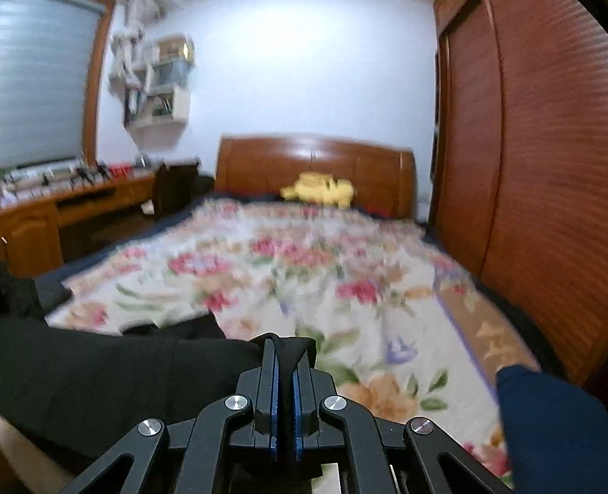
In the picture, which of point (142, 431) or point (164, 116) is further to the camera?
point (164, 116)

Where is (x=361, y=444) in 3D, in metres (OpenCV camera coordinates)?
(0.016, 0.051, 0.062)

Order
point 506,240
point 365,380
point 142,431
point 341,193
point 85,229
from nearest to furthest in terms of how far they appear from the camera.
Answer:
point 142,431 < point 365,380 < point 506,240 < point 85,229 < point 341,193

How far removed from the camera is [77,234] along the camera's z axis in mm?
1240

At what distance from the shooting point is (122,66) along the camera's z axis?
167.5 centimetres

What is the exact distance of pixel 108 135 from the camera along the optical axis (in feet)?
5.889

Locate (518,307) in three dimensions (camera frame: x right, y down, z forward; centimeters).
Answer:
(63.4, 15.4, 66.7)

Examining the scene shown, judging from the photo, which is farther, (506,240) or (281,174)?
(281,174)

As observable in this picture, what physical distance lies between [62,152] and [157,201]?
3.264ft

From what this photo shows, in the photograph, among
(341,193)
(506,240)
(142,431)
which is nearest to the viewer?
(142,431)

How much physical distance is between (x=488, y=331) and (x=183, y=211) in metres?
1.590

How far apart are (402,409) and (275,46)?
7.535 feet

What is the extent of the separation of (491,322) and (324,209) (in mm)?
1254

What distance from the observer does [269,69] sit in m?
1.846

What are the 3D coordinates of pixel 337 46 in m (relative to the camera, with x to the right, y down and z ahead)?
(0.261, -1.485, 1.762)

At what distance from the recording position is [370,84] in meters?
1.792

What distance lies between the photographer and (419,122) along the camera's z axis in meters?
1.800

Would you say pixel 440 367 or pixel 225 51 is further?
pixel 225 51

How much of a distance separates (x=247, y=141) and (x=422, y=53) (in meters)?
1.491

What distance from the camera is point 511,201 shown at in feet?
2.486

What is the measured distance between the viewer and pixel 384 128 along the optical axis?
1.849m

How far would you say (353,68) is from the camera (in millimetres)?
1782

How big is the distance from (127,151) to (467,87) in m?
2.405
